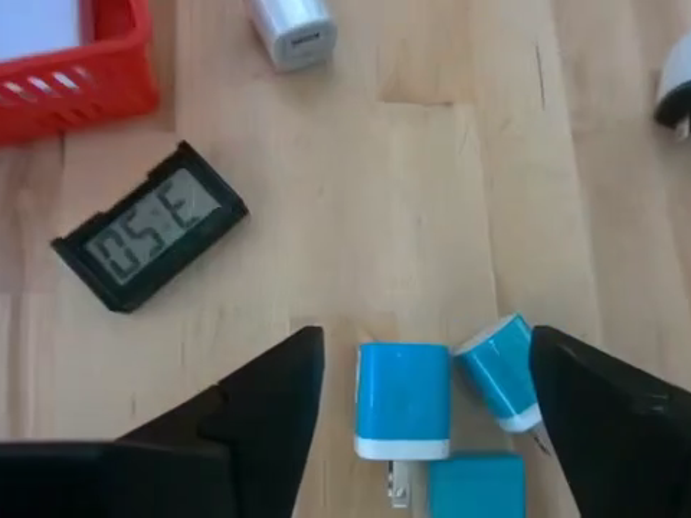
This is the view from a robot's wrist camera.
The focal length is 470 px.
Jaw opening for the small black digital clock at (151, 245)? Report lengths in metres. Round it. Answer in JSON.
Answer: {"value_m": 0.03}
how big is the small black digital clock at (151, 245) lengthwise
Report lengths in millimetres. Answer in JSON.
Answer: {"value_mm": 62}
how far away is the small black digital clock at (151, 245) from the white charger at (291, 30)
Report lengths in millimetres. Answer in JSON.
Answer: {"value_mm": 99}
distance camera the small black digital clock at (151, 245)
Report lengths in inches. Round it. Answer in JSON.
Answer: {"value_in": 7}
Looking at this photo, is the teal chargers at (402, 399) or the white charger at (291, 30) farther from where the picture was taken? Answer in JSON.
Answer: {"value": "white charger"}
